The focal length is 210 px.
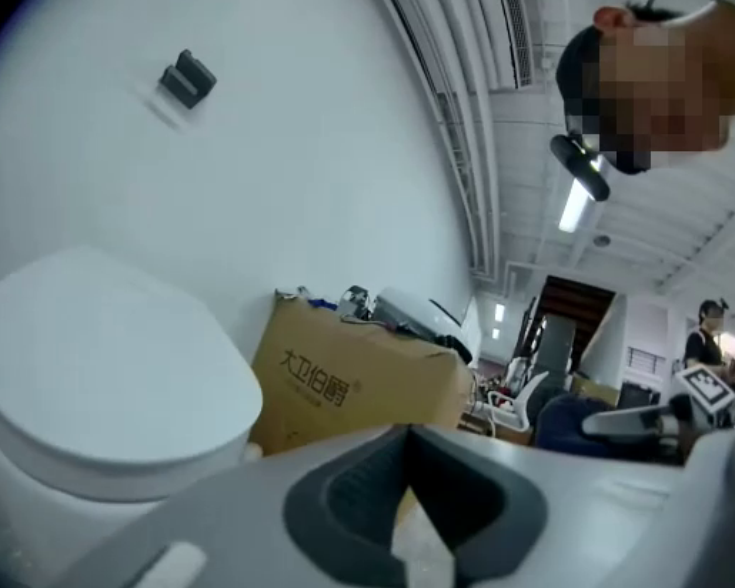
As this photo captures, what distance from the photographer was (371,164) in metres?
1.26

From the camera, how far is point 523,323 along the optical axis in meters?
3.78

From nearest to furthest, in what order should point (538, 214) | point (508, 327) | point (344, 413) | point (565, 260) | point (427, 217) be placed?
point (344, 413) → point (427, 217) → point (538, 214) → point (565, 260) → point (508, 327)

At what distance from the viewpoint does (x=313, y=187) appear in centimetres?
100.5

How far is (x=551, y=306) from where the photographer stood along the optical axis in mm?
3258

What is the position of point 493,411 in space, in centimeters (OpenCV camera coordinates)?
(101.6, 96.7, 141.0)

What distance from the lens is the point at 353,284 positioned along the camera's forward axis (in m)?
1.36

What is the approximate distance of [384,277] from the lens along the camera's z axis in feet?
5.30

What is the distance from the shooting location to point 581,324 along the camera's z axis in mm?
2916

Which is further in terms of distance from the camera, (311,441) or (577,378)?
(577,378)

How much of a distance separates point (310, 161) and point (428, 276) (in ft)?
5.42

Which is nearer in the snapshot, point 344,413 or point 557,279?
point 344,413

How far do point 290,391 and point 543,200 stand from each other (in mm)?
3254

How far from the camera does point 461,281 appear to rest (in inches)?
132.67

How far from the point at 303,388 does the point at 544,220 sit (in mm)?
3397

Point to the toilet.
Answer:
(97, 370)

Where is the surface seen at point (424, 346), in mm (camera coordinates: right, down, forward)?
(151, 139, 545)

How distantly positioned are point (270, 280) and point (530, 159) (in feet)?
8.92
